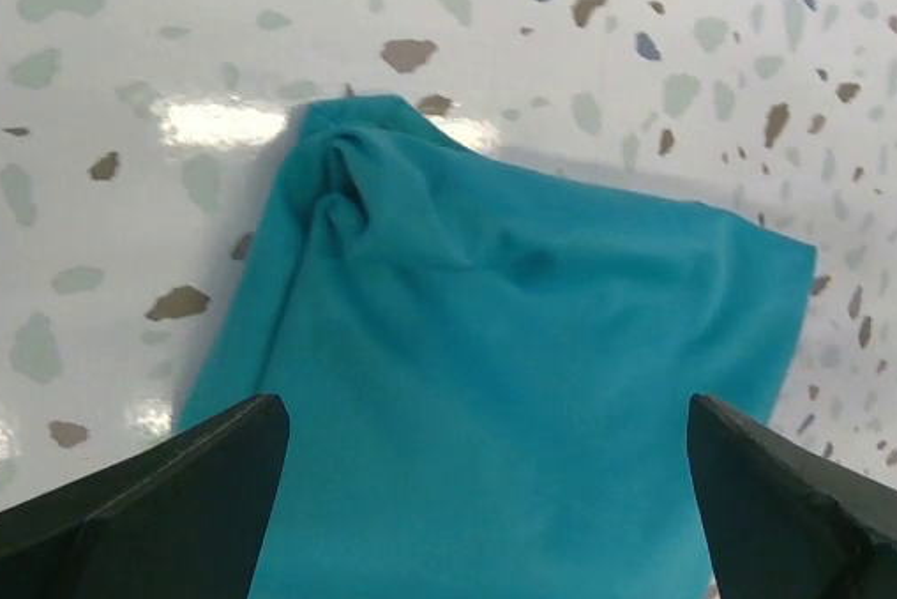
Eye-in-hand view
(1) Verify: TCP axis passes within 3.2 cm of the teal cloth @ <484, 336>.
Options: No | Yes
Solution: No
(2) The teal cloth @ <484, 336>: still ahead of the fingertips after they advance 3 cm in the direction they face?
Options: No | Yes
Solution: Yes
